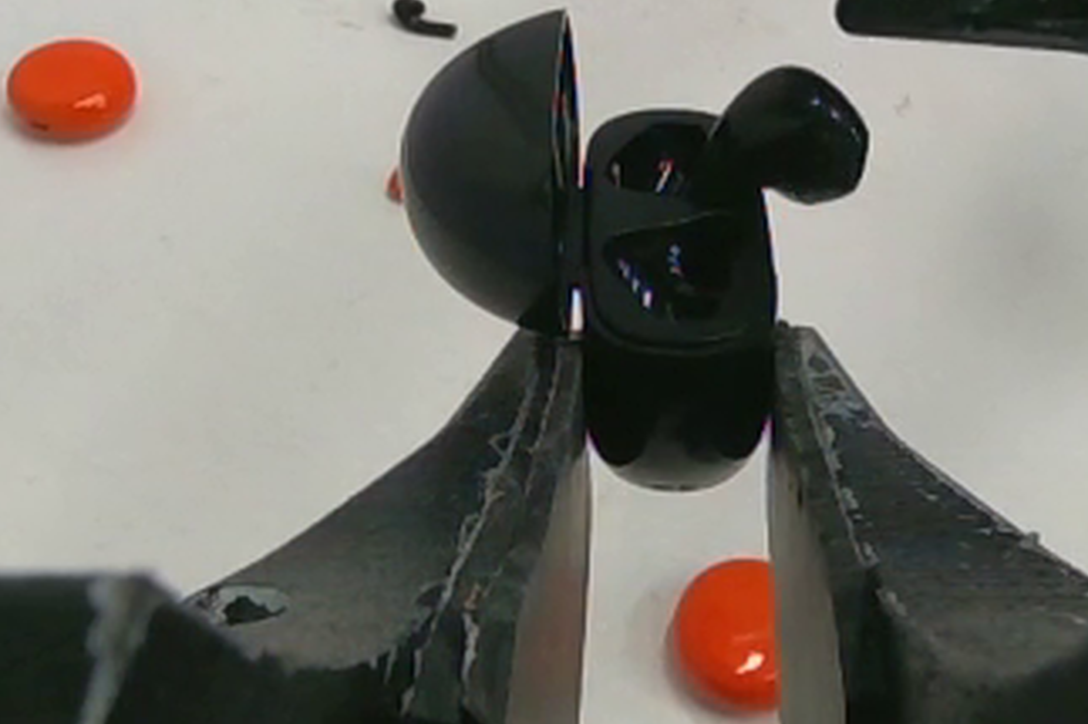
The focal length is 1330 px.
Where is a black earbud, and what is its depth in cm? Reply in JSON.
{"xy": [789, 136], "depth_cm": 13.9}
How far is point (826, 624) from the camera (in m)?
0.07
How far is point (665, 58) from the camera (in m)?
0.63
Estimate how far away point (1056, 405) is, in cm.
51.5
